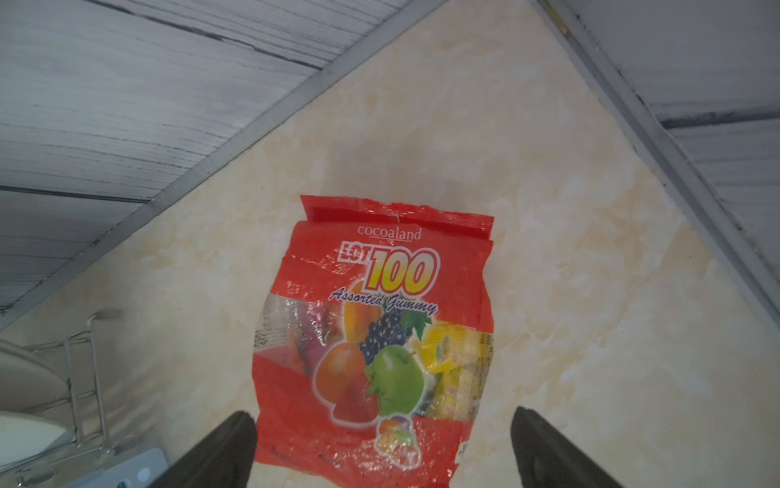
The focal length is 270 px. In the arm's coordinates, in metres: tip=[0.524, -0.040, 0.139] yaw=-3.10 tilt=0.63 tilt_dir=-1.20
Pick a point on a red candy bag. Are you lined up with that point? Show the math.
Red candy bag: at (372, 358)
Spot straight below the gripper: (411, 370)
Error right in the image ≈ -0.024 m
Error up in the image ≈ 0.004 m
Image right, in the arm's axes = (cos(yaw), sin(yaw)) = (cos(-3.10), sin(-3.10)) = (-0.999, -0.042)
Image up, in the arm's axes = (-sin(yaw), cos(yaw)) = (0.042, -0.999)
Move = error right · image right + error up · image up = -0.024 · (-0.999, -0.042) + 0.004 · (0.042, -0.999) = (0.024, -0.003) m
New position = tip + move = (0.524, -0.040) + (0.024, -0.003) = (0.548, -0.043) m
Length of the move = √(0.024² + (-0.003)²) = 0.024 m
Lined up (within 0.02 m)? 0.024 ≥ 0.02, so no
